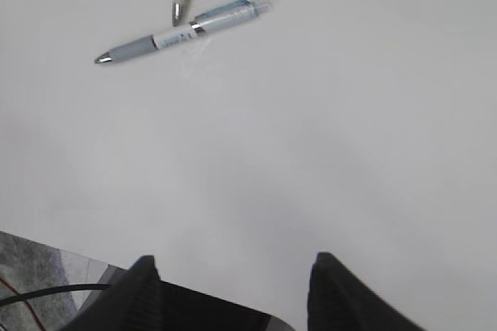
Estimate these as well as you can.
Input: Distance between end-effector fingertips and the blue-grey pen at 240,11 in m?
Output: 0.242 metres.
